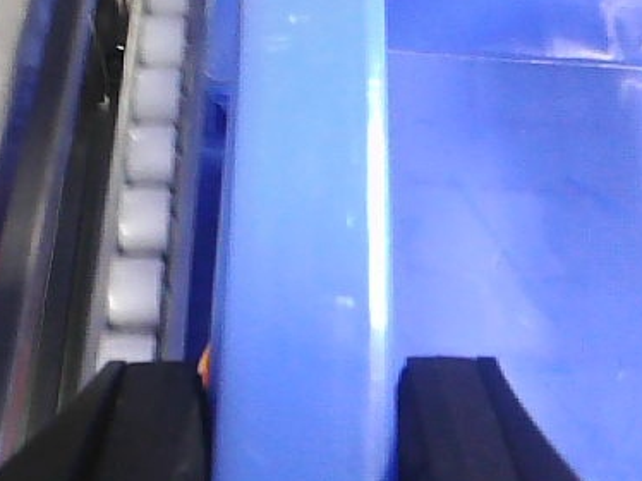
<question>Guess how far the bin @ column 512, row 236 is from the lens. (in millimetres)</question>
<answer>It's roughly 309 mm from the lens.</answer>
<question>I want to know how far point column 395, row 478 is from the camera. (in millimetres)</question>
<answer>95 mm, roughly.</answer>
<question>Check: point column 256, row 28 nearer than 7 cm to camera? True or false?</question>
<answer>false</answer>
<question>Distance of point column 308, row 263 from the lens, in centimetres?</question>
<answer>Close to 10.3 cm.</answer>
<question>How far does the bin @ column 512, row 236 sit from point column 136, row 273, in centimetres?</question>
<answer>16.2 cm</answer>
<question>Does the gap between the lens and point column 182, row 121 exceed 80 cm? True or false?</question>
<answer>false</answer>
